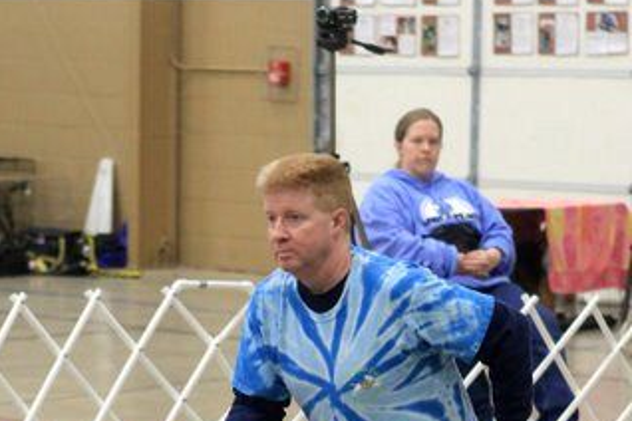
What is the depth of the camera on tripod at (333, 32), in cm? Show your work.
Edges: (336, 6), (336, 52)
Actual size ≈ 15.5 cm
Apparent size = 52 - 6 = 46 px
Focal length ≈ 2350 px
Depth = focal length * actual size / apparent size = 2350 * 15.5 / 46 = 791.8 cm
